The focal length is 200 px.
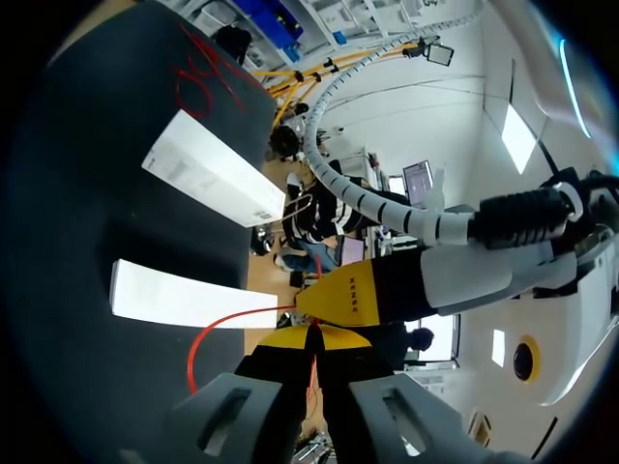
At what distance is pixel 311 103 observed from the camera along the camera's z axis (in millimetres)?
2215

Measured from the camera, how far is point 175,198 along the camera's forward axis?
0.304m

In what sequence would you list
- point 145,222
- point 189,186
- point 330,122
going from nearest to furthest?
1. point 145,222
2. point 189,186
3. point 330,122

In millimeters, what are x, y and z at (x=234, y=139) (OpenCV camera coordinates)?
(-201, -243, 443)

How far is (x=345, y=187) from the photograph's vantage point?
8.3cm

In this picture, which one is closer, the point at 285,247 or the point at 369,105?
the point at 285,247

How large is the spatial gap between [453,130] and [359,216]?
2747mm

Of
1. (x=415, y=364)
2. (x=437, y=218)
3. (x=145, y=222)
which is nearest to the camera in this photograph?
(x=437, y=218)

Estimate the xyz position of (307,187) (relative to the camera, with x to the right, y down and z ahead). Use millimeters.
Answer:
(-88, -578, 2335)

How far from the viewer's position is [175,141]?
206mm

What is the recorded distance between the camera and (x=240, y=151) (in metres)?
0.461

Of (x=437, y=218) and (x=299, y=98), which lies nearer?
(x=437, y=218)

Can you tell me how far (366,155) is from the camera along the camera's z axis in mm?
2082

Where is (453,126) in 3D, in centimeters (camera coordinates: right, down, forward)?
(209.6, -167.2, 221.9)

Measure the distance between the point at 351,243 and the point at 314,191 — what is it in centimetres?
62.5

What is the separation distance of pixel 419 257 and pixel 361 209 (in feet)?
0.092

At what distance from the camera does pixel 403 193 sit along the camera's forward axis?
90.86 inches

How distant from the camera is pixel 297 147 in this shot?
1720 millimetres

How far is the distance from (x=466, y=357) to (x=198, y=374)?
5.511m

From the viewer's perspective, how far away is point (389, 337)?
123.7cm

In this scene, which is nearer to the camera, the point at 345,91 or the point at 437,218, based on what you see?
the point at 437,218

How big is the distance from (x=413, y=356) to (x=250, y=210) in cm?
596.1

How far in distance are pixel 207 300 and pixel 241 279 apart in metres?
0.191
